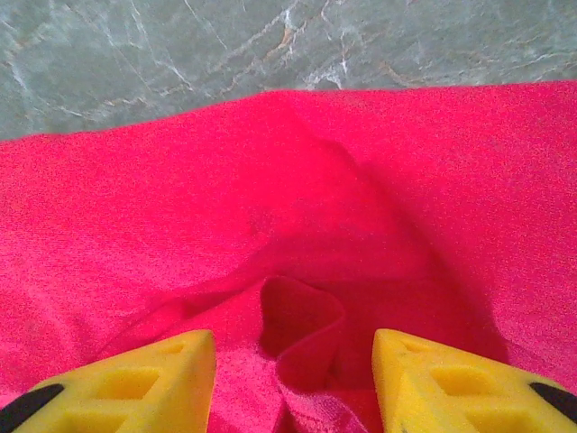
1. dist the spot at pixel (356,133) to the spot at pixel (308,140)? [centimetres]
2.0 cm
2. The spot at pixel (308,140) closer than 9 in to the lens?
yes
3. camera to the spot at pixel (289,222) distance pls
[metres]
0.135 m
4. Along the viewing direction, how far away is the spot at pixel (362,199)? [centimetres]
13.2 cm
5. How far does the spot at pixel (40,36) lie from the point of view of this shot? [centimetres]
16.9 cm
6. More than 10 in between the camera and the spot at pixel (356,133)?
no
